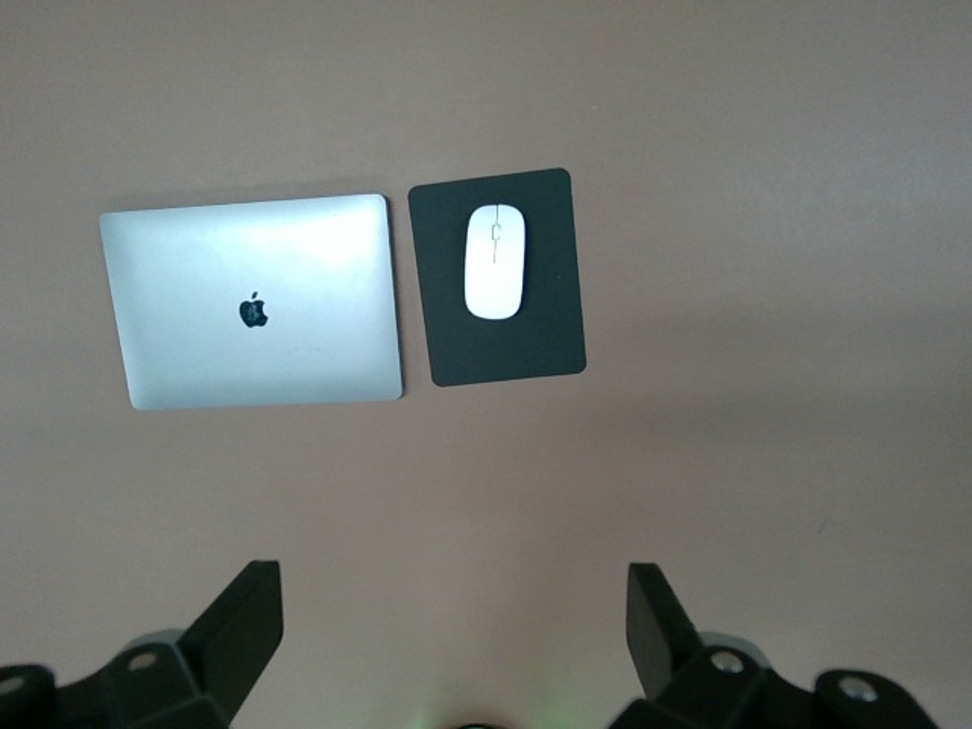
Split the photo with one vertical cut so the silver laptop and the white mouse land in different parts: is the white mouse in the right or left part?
Right
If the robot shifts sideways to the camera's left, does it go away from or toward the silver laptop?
Toward
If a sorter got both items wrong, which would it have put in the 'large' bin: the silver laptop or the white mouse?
The white mouse
